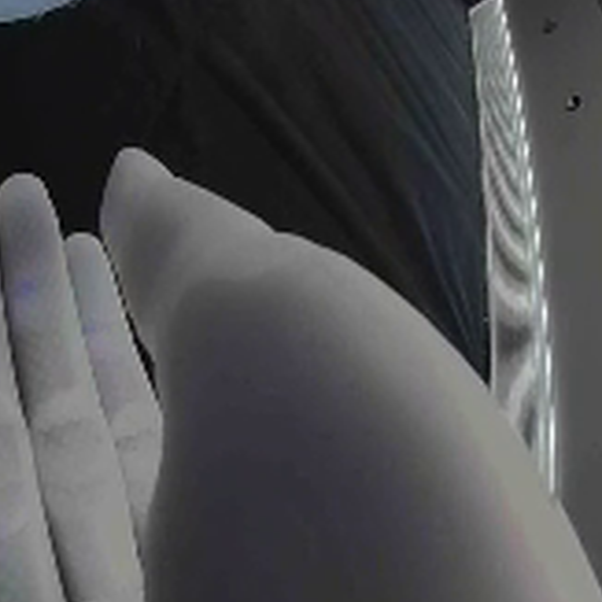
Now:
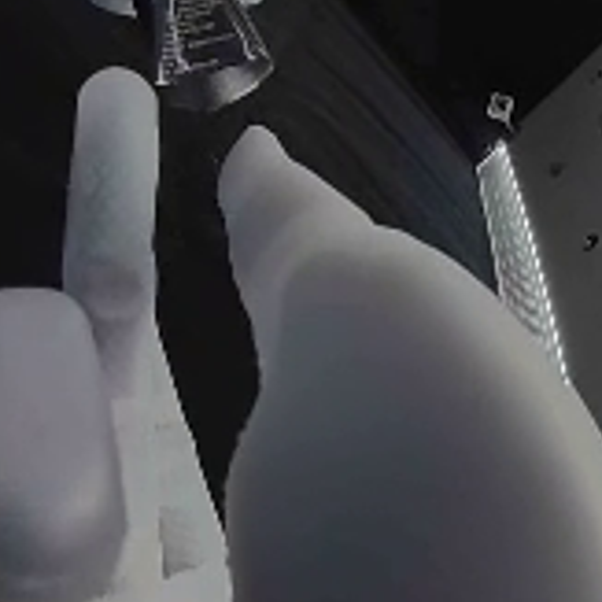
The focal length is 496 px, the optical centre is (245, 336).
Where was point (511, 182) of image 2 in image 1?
[502, 31]
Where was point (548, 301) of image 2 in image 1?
[527, 149]
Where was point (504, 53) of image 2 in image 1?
out of view
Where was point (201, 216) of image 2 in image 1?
[214, 41]
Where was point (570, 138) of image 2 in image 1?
out of view
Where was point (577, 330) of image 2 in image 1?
[552, 182]
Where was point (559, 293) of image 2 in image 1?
[538, 144]
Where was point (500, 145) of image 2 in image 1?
out of view
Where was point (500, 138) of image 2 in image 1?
out of view
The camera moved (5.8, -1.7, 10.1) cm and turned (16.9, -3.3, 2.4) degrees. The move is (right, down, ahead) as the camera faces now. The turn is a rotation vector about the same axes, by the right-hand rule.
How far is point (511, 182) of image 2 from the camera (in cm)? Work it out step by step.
In image 1: (502, 31)
Lens distortion: too large to triangulate
Depth ≈ 252.7 cm
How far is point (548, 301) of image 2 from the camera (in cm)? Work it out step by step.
In image 1: (527, 149)
Lens distortion: too large to triangulate
Depth ≈ 190.0 cm
